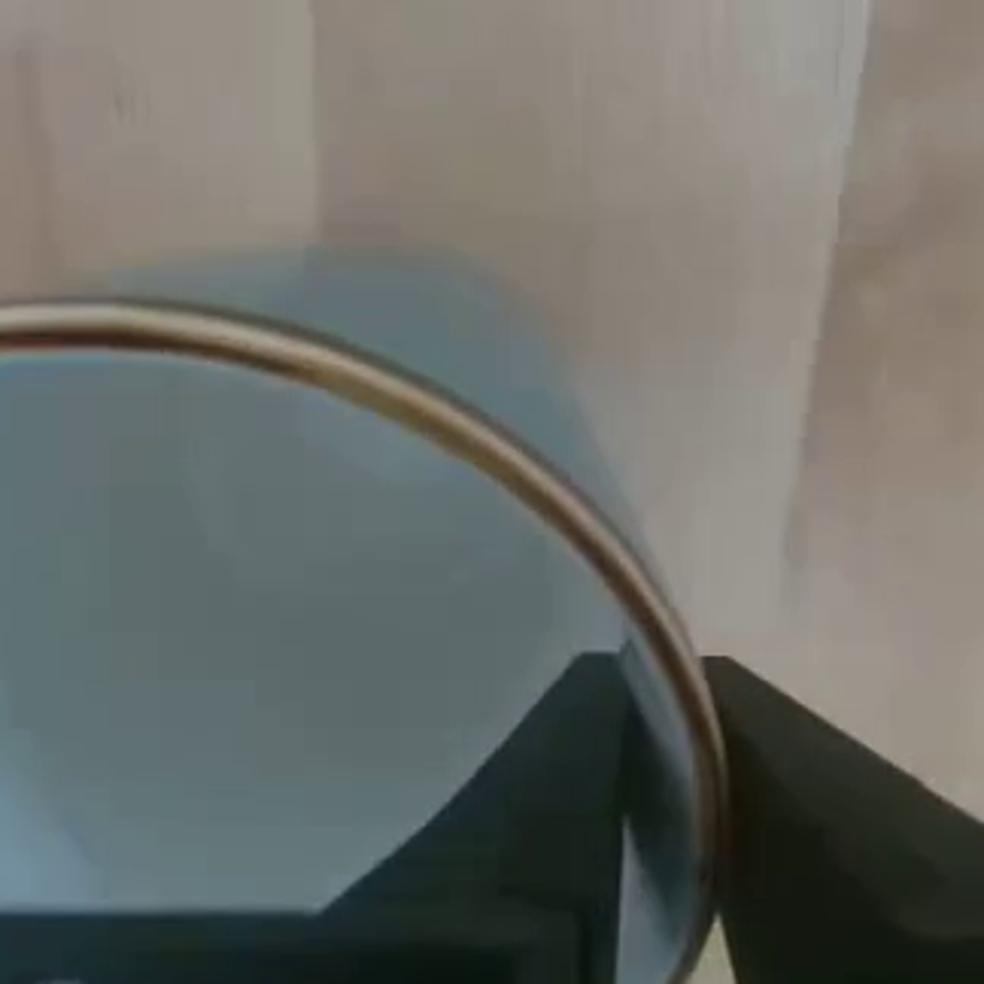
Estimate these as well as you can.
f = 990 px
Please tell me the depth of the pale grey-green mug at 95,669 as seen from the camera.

The pale grey-green mug at 95,669 sits about 15.7 cm away.

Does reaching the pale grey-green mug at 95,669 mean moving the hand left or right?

Left!

